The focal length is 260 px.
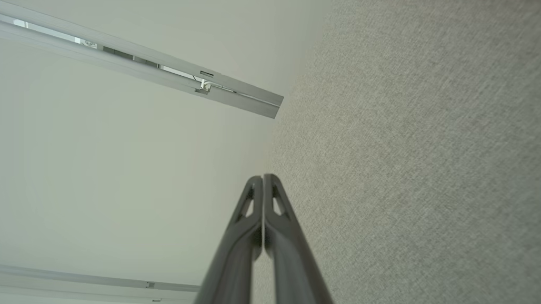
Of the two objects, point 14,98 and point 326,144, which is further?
point 14,98

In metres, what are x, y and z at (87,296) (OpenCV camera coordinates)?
(-0.774, 0.610, 1.003)

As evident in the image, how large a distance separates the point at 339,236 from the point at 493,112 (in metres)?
0.132

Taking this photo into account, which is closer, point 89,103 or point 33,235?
point 89,103

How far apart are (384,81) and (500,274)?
149 mm

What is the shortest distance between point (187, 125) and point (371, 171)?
2.139 feet

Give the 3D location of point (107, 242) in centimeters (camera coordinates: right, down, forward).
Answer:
(-65.5, 36.4, 98.0)

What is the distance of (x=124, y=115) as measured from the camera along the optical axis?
2.345 feet

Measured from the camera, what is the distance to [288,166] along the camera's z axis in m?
0.332

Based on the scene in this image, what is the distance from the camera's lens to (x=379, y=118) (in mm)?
210

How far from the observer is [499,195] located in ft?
0.424

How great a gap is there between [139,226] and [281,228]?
41.52 inches

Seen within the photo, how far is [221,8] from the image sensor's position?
2.010ft

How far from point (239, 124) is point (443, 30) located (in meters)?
0.646

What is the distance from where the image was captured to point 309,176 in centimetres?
27.9

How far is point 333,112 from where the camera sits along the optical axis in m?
0.271

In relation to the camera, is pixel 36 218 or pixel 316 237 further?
pixel 36 218

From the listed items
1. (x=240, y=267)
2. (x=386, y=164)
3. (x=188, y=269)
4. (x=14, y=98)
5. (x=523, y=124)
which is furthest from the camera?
(x=188, y=269)

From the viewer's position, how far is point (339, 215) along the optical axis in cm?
22.2

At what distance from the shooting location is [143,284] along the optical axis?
1145 mm

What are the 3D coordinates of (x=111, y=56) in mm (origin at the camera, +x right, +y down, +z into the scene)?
(-397, -239, 624)

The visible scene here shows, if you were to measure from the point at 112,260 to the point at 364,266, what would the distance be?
1.199 meters

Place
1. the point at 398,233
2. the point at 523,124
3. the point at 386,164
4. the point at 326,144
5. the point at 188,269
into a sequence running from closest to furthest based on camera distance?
the point at 523,124 → the point at 398,233 → the point at 386,164 → the point at 326,144 → the point at 188,269
